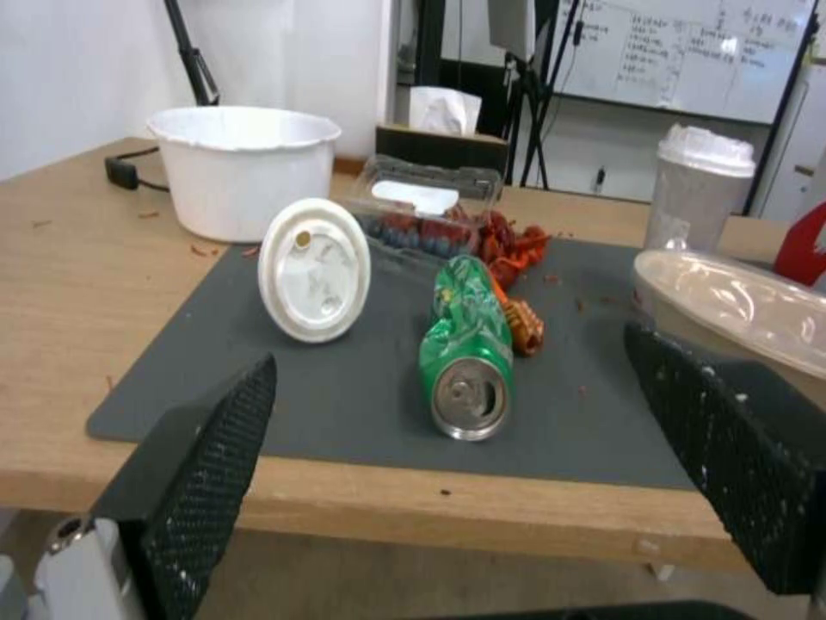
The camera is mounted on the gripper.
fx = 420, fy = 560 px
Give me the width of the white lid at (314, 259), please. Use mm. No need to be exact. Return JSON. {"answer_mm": 90}
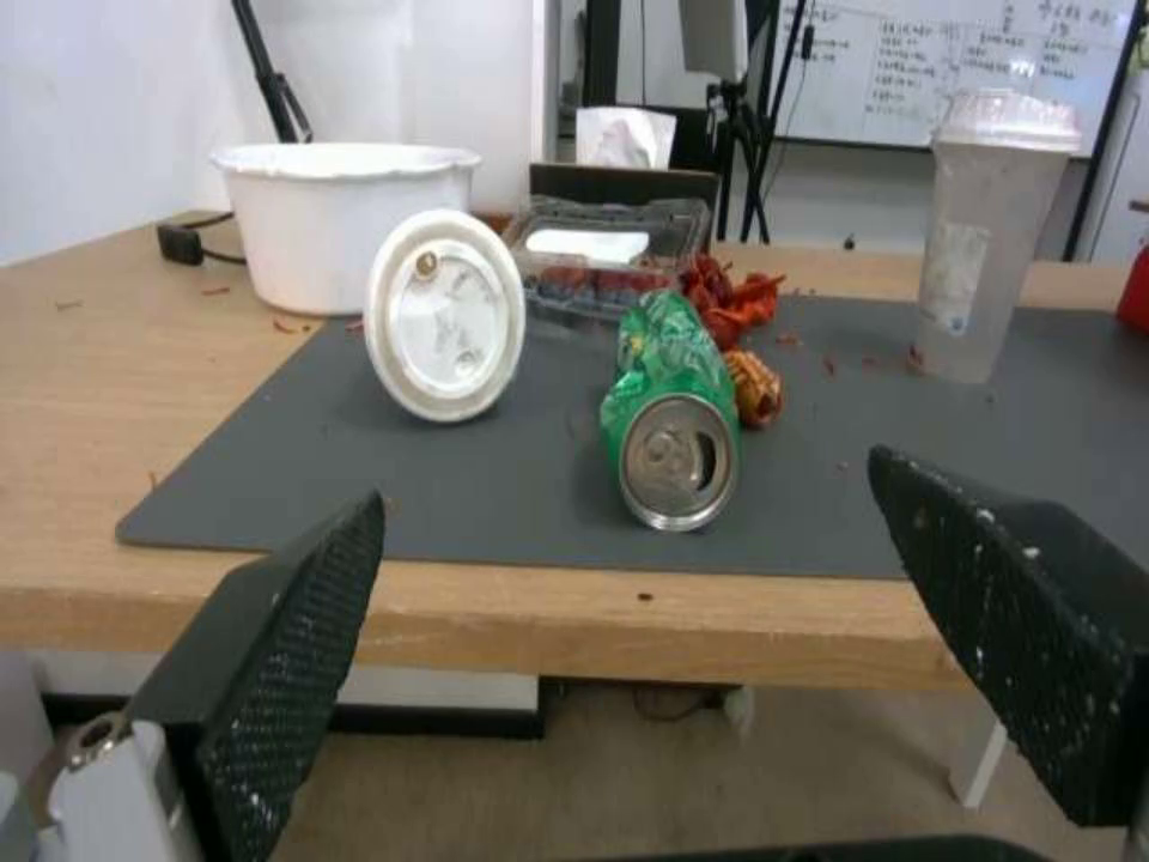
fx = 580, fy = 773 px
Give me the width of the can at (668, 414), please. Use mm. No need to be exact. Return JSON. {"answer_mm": 67}
